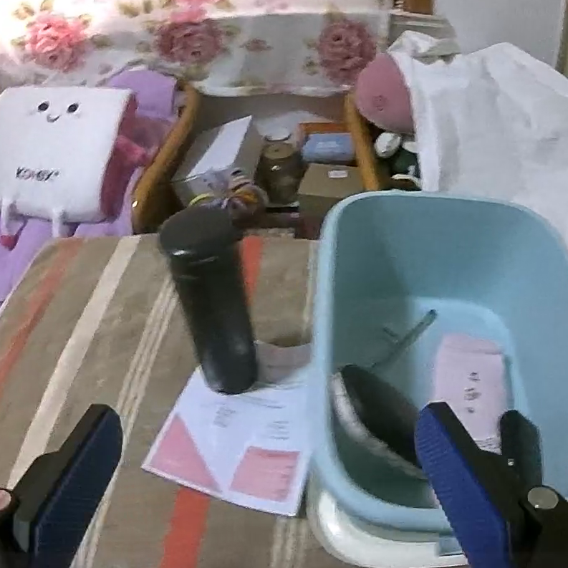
Moving the white smiling cushion at (46,144) the greatest distance sideways to touch a side border, which border, left or right, would it touch? Answer in JSON.
=> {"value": "right"}
Should the camera swing left or right to carry the white smiling cushion at (46,144) away from the centre of the view? Answer in JSON.
=> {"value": "right"}
